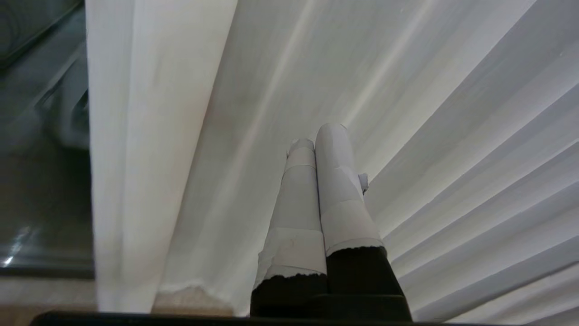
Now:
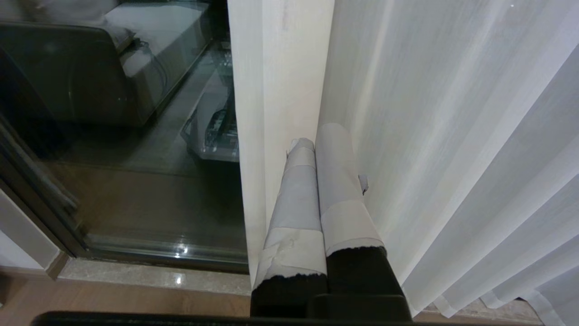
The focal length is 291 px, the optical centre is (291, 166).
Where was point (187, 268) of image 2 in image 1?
[28, 275]
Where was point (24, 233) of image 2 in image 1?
out of view
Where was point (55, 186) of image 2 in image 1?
out of view
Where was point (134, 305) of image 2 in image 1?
out of view
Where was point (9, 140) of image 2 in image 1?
out of view
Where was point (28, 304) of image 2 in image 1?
out of view
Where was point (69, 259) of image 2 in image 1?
out of view
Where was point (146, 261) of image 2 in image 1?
out of view
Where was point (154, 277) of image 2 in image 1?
out of view
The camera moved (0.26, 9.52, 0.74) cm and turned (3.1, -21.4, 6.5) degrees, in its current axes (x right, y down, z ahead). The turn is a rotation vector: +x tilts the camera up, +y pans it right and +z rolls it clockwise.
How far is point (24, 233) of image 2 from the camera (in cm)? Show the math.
Same point in image 1: out of view, so can't triangulate
Estimated depth ≈ 101.6 cm
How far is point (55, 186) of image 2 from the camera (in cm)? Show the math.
Same point in image 1: out of view, so can't triangulate
Estimated depth ≈ 90.3 cm
